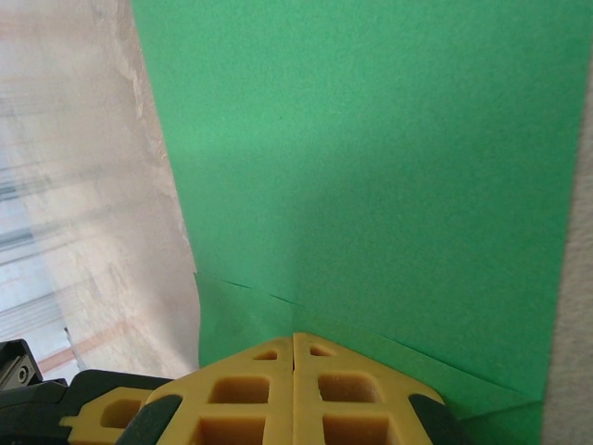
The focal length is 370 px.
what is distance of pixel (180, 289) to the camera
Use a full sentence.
The camera sees pixel (180, 289) at a depth of 0.146 metres.
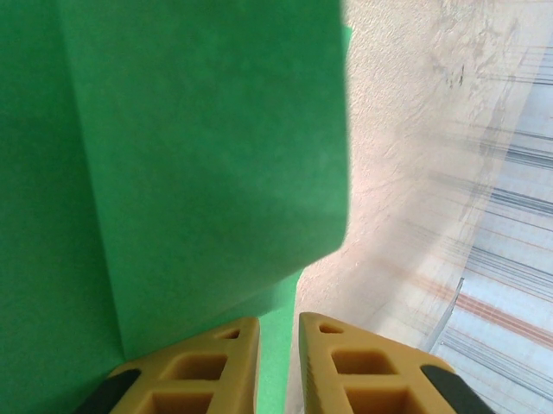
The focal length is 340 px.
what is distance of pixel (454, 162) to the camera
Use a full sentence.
The camera sees pixel (454, 162) at a depth of 0.235 metres.
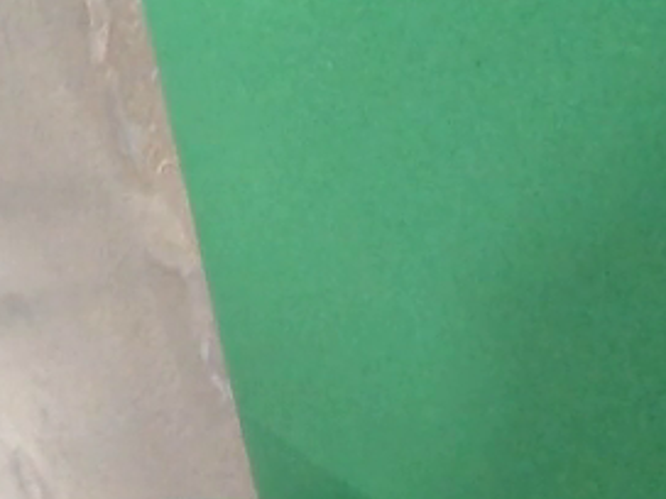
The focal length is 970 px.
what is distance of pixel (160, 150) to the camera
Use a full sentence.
The camera sees pixel (160, 150) at a depth of 0.125 metres.
